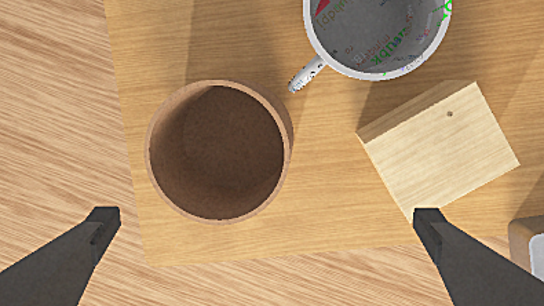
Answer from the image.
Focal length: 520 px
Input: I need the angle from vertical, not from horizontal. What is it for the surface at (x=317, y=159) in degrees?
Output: 90°.
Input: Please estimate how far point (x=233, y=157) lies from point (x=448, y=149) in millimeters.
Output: 185 mm.
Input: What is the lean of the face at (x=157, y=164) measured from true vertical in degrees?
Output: 1°.
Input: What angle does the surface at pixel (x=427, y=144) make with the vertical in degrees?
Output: 90°.
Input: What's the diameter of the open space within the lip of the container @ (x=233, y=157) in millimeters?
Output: 95 mm.
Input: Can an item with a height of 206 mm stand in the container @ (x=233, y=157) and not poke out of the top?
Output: No.
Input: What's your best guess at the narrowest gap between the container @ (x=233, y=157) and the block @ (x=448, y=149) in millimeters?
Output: 53 mm.
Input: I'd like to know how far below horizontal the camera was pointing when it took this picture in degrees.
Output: 81°.
